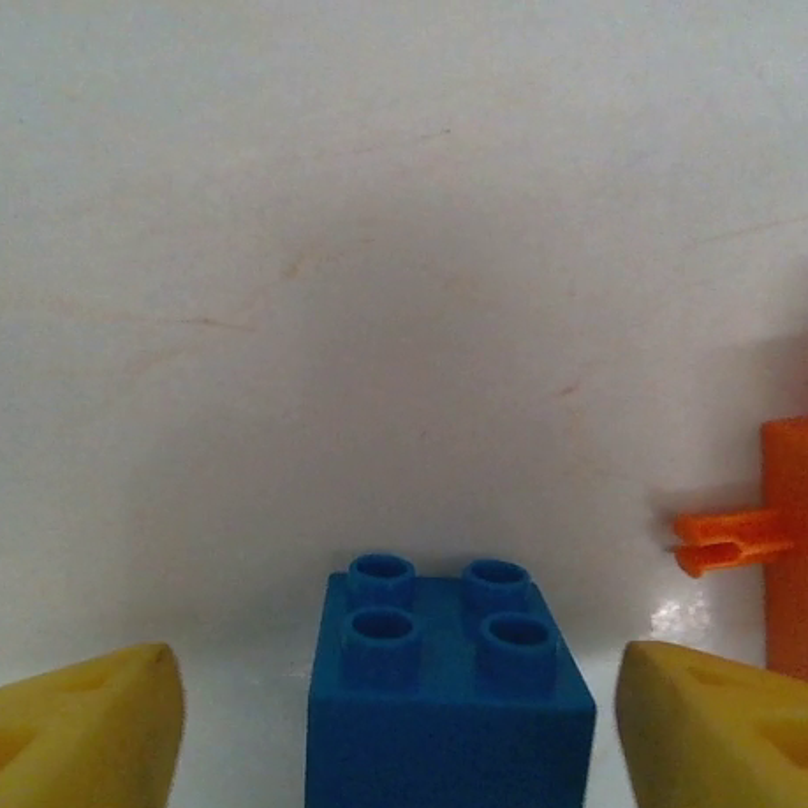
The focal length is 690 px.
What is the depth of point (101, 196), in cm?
9.2
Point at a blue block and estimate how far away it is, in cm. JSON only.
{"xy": [448, 729], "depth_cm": 7.5}
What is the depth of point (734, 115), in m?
0.091
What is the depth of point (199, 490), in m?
0.101
